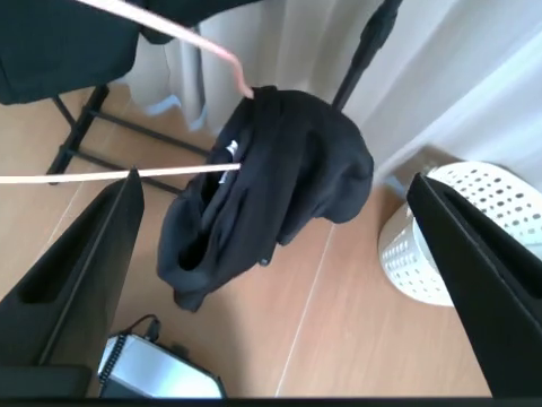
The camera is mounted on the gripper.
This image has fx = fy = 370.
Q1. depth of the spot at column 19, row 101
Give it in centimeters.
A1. 58.9 centimeters

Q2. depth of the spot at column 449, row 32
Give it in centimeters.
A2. 73.0 centimeters

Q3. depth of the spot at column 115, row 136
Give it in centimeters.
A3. 130.4 centimeters

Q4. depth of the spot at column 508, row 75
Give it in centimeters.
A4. 73.7 centimeters

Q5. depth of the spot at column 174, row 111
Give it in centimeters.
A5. 136.5 centimeters

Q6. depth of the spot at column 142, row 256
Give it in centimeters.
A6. 117.4 centimeters

